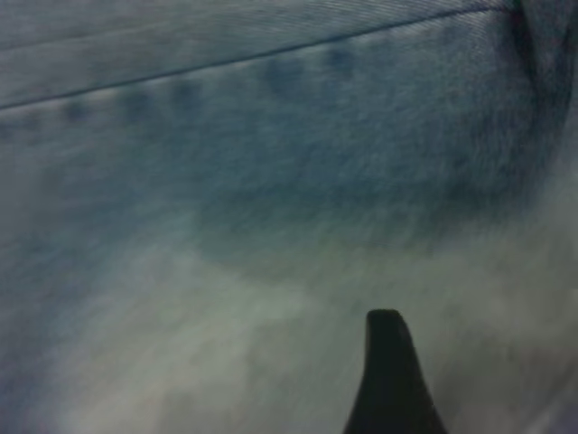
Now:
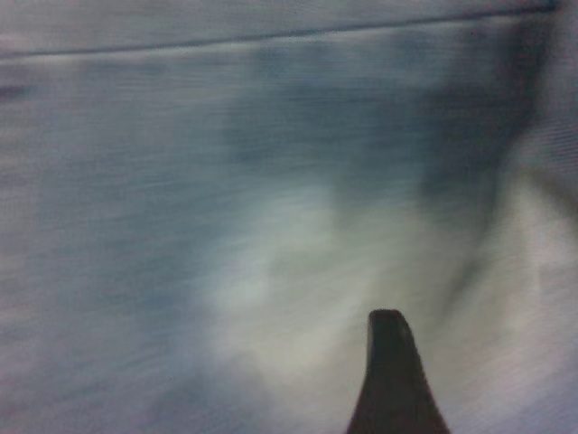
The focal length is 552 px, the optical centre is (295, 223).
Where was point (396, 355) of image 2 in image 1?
on the gripper
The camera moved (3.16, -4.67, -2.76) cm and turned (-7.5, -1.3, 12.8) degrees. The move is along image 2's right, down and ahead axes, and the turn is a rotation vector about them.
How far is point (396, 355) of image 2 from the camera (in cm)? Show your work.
Match in image 1: it moves with the camera, so can't triangulate
Depth by eye: about 10.3 cm
